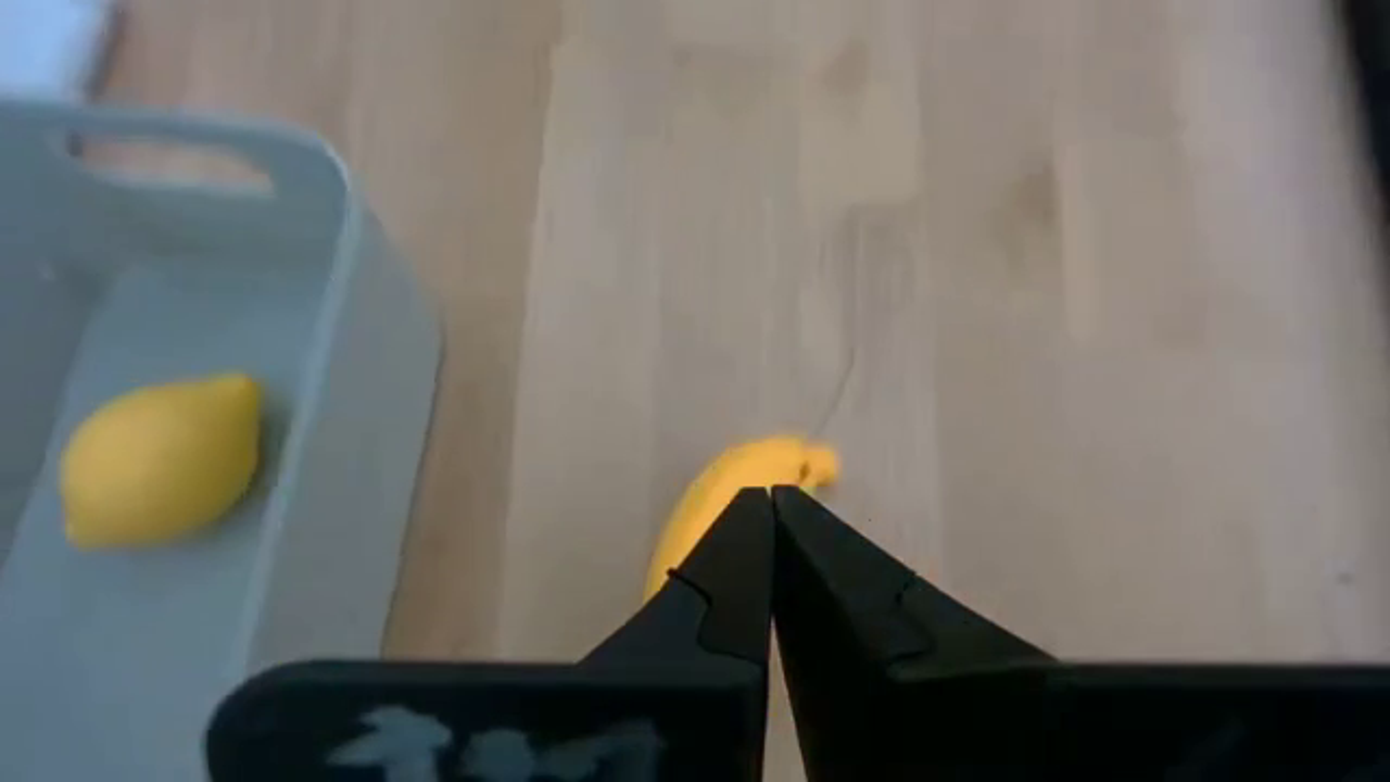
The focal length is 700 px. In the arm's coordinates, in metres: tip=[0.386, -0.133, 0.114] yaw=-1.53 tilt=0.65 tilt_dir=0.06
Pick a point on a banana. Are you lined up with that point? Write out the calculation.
Banana: pixel (769, 463)
Spot straight below the gripper: (737, 557)
Offset right in the image ≈ 0.008 m
Offset up in the image ≈ 0.024 m
Image right, in the arm's axes = (cos(yaw), sin(yaw)) = (cos(-1.53), sin(-1.53)) = (0.041, -0.999)
Image up, in the arm's axes = (-sin(yaw), cos(yaw)) = (0.999, 0.041)
Move = offset right * image right + offset up * image up = 0.008 * (0.041, -0.999) + 0.024 * (0.999, 0.041) = (0.024, -0.007) m
New position = tip + move = (0.386, -0.133) + (0.024, -0.007) = (0.410, -0.140) m
Distance to move = sqrt(0.024^2 + (-0.007)^2) = 0.025 m
Lined up (within 0.02 m)? 0.025 >= 0.02, so no
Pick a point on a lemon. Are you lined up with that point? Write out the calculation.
Lemon: pixel (161, 455)
Spot straight below the gripper: (737, 557)
Offset right in the image ≈ -0.154 m
Offset up in the image ≈ 0.023 m
Image right, in the arm's axes = (cos(yaw), sin(yaw)) = (cos(-1.53), sin(-1.53)) = (0.041, -0.999)
Image up, in the arm's axes = (-sin(yaw), cos(yaw)) = (0.999, 0.041)
Move = offset right * image right + offset up * image up = -0.154 * (0.041, -0.999) + 0.023 * (0.999, 0.041) = (0.017, 0.155) m
New position = tip + move = (0.386, -0.133) + (0.017, 0.155) = (0.403, 0.022) m
Distance to move = sqrt(0.017^2 + 0.155^2) = 0.156 m
Lined up (within 0.02 m)? 0.156 >= 0.02, so no
